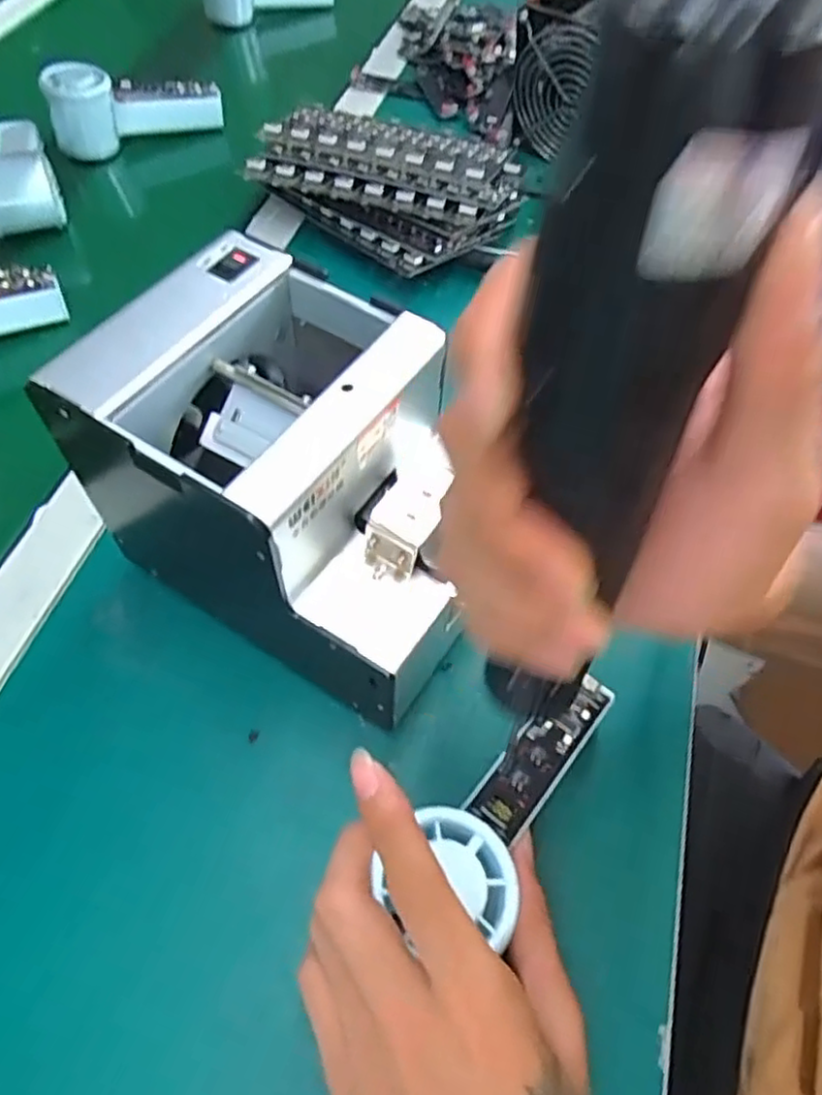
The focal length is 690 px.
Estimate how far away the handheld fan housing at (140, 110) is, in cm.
61.9
